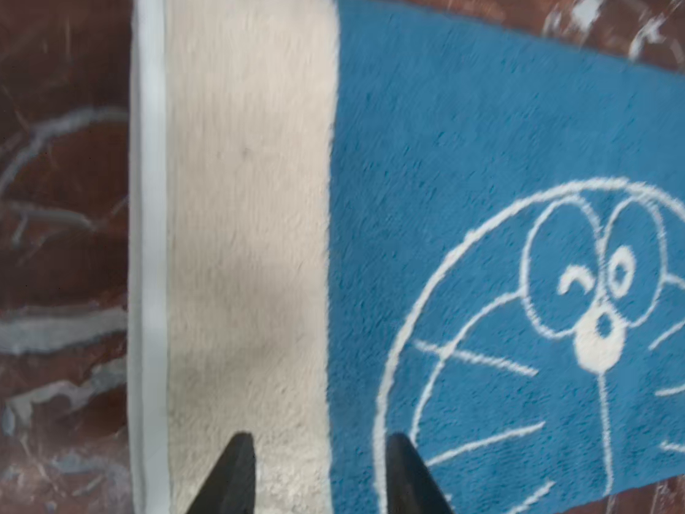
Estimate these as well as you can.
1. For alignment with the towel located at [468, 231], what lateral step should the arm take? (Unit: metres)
right by 0.054
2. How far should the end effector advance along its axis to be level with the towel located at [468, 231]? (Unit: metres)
0.067
